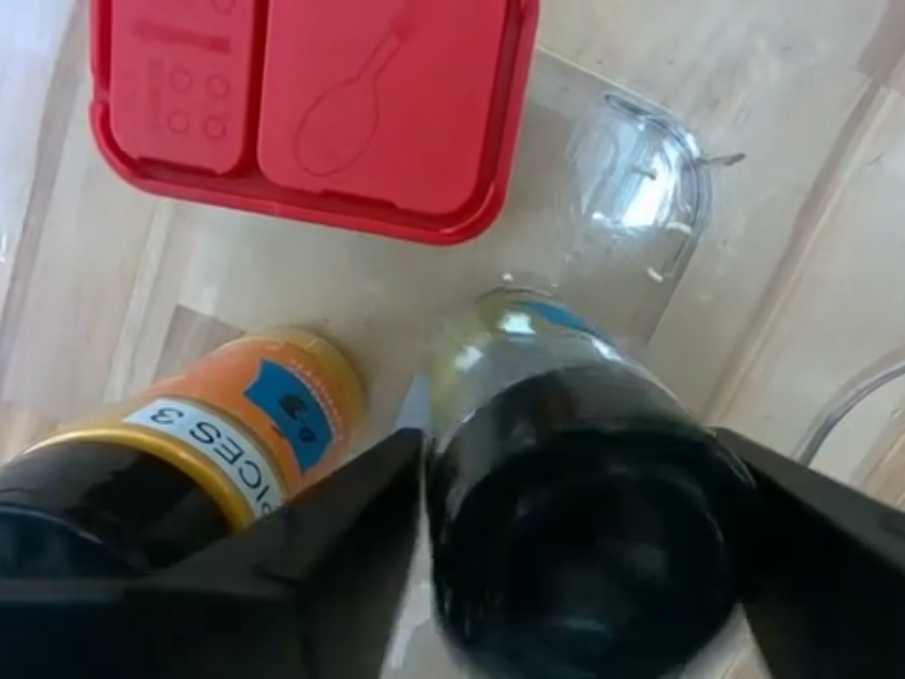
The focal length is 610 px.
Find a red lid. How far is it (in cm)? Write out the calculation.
Pixel: (323, 112)
Endpoints: (93, 121), (519, 121)
Apparent size = 519 - 93 = 426 px
Actual size: about 6.6 cm
Distance = focal length * actual size / apparent size = 610 * 6.6 / 426 = 9.5 cm
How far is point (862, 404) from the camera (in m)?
0.195
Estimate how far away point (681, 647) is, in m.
0.080
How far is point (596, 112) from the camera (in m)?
0.172
